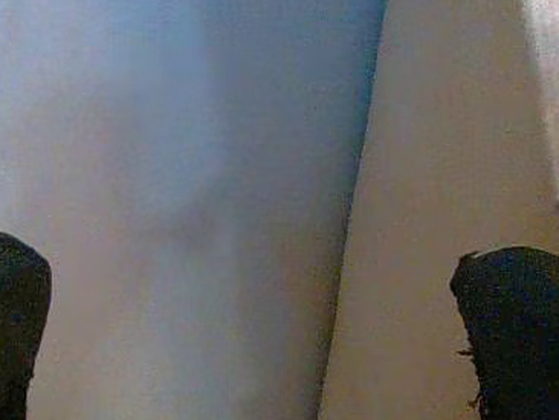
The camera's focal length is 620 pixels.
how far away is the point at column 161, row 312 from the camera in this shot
About 16.3 inches.
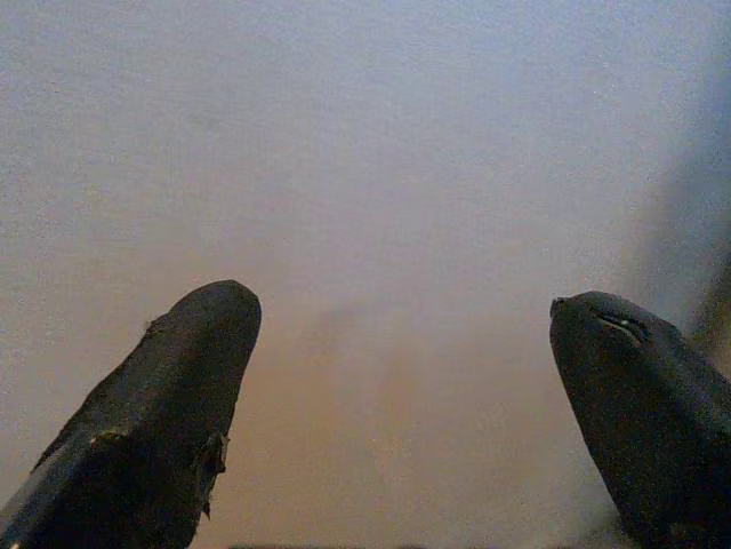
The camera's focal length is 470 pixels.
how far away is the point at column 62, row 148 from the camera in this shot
About 6.9 inches.
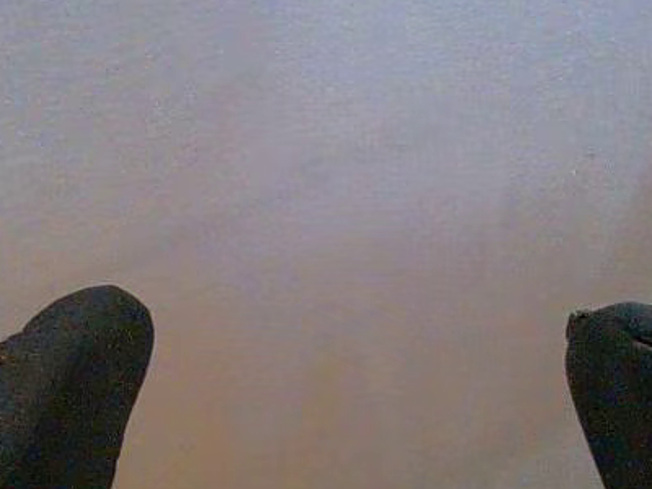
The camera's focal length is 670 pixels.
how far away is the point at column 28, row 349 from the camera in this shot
About 3.0 inches.
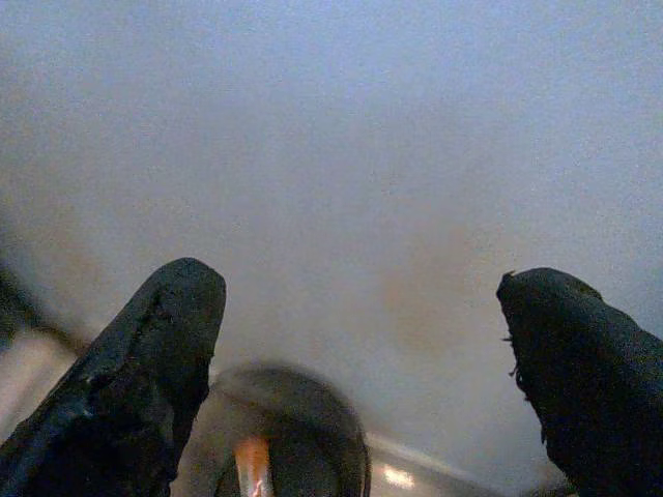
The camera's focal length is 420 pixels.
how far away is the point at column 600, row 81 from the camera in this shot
About 7.5 inches.
